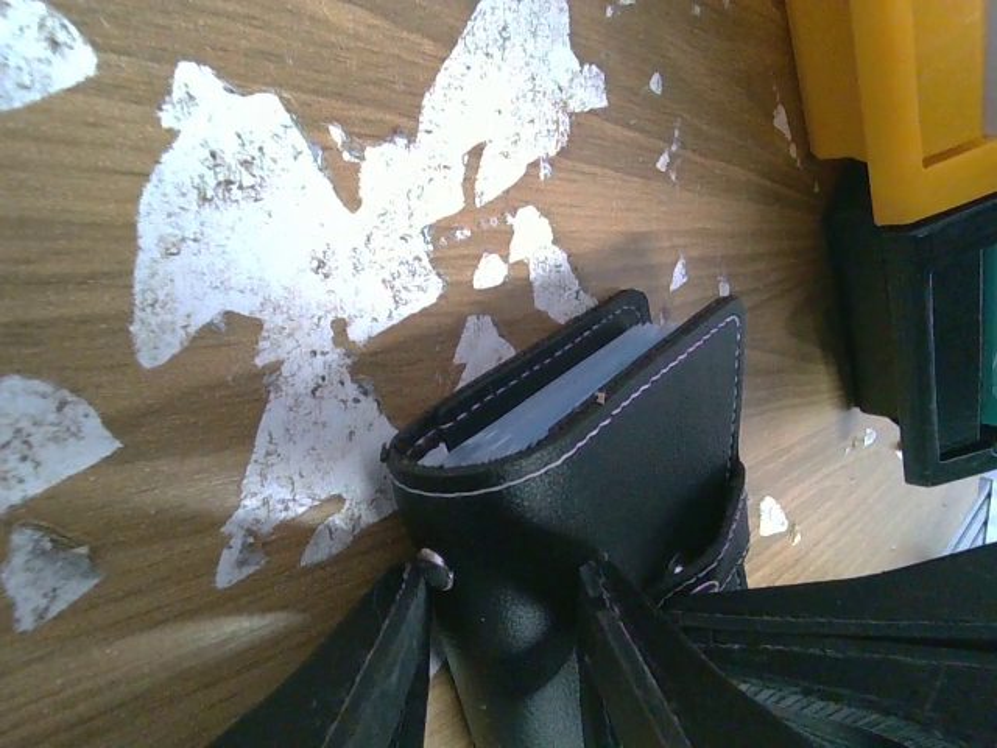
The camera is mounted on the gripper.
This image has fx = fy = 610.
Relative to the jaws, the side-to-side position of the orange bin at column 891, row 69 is 9.1 cm to the right.
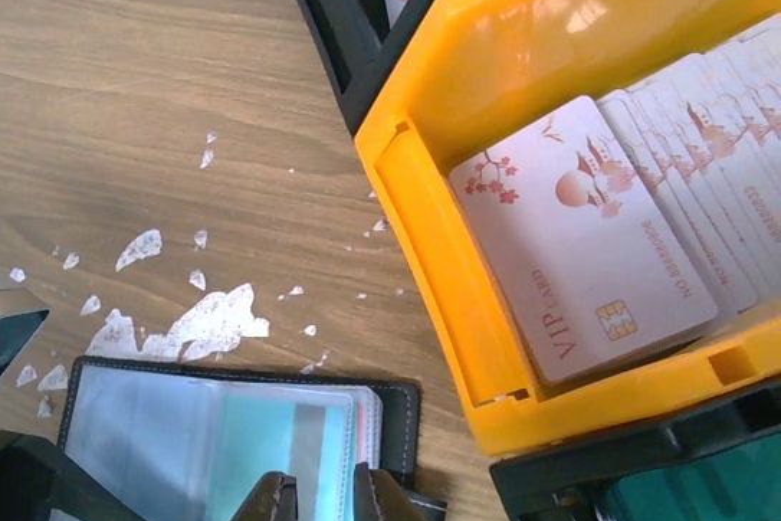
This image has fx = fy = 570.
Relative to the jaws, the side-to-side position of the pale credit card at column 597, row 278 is 8.9 cm to the right.
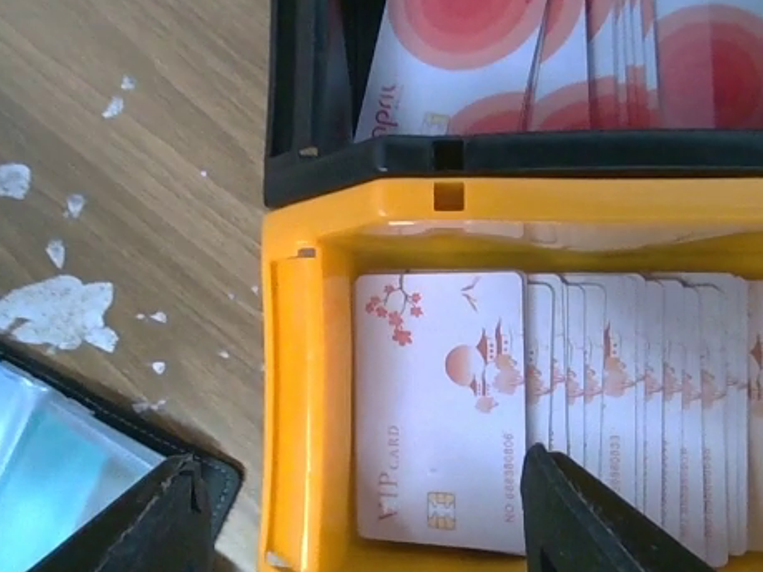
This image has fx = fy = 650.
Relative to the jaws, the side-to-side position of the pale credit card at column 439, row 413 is 2.3 cm to the right.
